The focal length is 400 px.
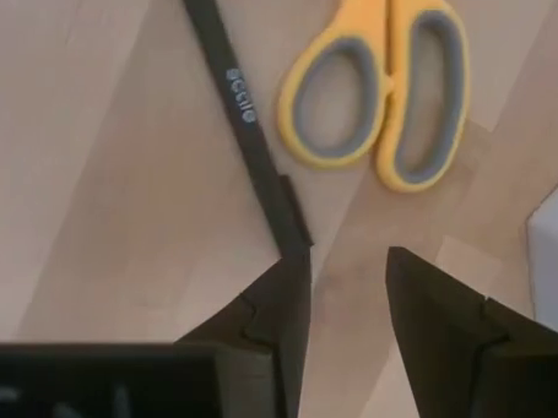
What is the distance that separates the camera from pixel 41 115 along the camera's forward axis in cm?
13.1

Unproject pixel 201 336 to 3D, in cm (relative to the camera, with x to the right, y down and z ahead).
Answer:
(-1.2, 2.0, 6.2)

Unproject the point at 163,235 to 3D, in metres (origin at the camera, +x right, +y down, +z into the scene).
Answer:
(-0.041, 0.010, 0.145)

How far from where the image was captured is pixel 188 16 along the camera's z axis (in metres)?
0.135

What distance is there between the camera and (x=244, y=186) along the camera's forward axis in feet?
0.484

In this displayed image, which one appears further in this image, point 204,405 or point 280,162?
point 280,162

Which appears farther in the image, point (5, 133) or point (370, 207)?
point (370, 207)

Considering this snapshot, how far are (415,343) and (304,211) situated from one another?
0.079 m

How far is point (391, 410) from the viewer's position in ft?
0.581

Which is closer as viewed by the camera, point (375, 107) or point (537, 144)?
point (375, 107)

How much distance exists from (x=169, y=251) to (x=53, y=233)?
38 mm

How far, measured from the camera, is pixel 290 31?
0.142 meters

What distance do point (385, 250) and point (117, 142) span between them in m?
0.109

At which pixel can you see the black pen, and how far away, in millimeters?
(247, 124), 140 millimeters

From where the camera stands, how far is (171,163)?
0.141 metres

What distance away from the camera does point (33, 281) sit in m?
0.139

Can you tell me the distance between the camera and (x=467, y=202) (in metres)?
0.168

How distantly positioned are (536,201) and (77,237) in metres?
0.192
